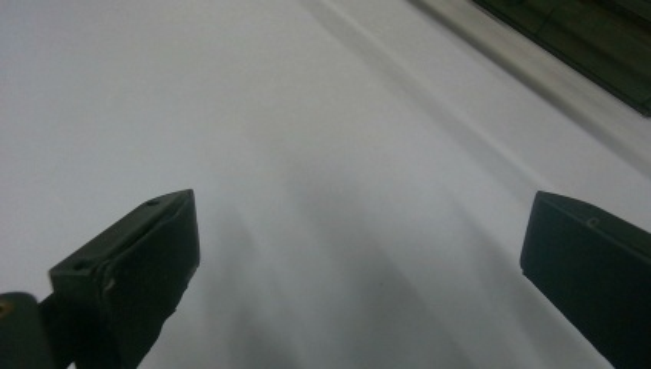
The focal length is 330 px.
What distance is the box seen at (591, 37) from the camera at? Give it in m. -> 0.190 meters
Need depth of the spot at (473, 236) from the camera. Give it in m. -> 0.138 meters
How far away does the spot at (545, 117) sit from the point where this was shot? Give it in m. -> 0.180 meters
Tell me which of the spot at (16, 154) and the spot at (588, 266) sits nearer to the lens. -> The spot at (588, 266)
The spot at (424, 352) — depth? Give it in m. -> 0.113 meters
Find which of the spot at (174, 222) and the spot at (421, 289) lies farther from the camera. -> The spot at (421, 289)
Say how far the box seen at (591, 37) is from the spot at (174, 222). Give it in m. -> 0.238 meters
